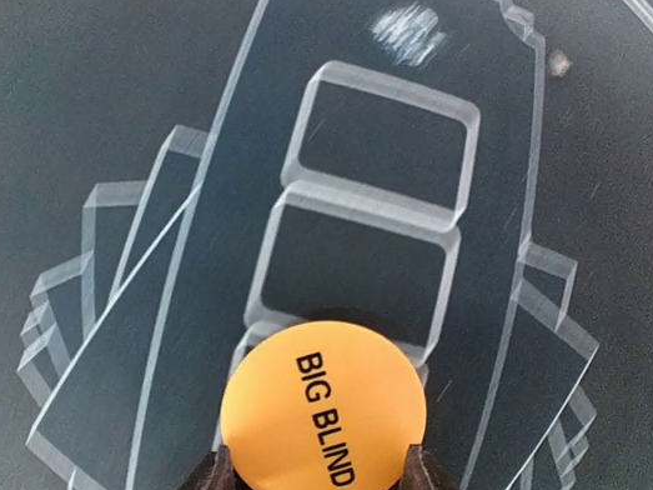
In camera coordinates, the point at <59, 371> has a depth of 0.094 m.
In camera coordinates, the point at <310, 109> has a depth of 0.108 m.
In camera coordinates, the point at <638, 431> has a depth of 0.106 m.
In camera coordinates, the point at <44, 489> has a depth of 0.088 m.
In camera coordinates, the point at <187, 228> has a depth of 0.101 m.
